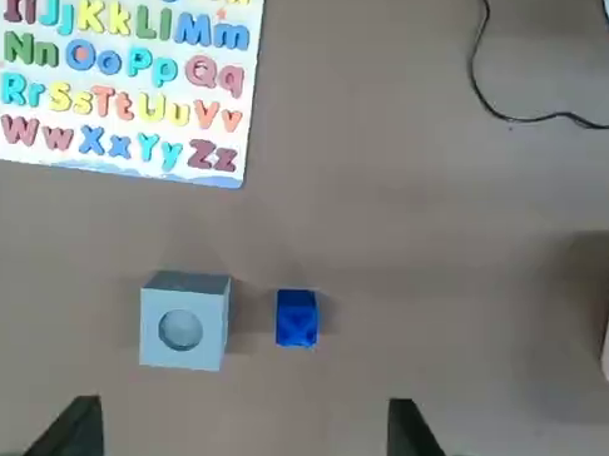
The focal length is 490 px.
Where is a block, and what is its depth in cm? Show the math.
Pixel: (184, 306)
Endpoints: (180, 367), (187, 274)
Span in the image = sqrt((187 - 180)^2 + (367 - 274)^2) = 93 px
Actual span ≈ 10.9 cm
Depth = focal length * actual span / span in the image = 490 * 10.9 / 93 = 57.4 cm
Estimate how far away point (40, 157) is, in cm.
57.7
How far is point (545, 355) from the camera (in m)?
0.617
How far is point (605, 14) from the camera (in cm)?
53.4
